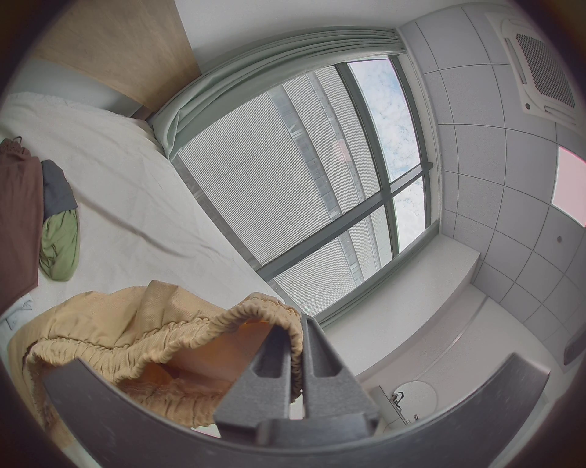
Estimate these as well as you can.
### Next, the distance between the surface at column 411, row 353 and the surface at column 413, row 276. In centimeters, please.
115.7 cm

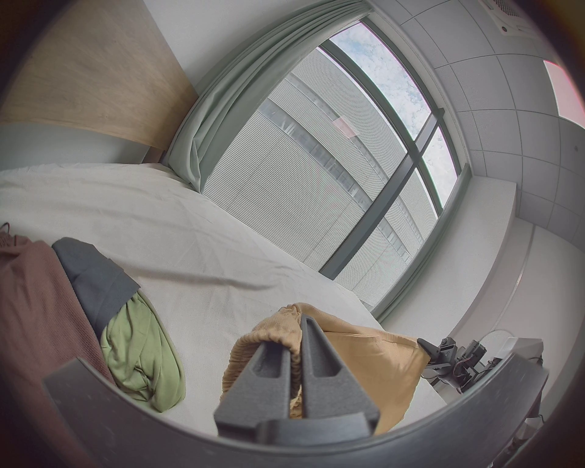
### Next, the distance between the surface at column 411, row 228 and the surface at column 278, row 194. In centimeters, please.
157.7 cm

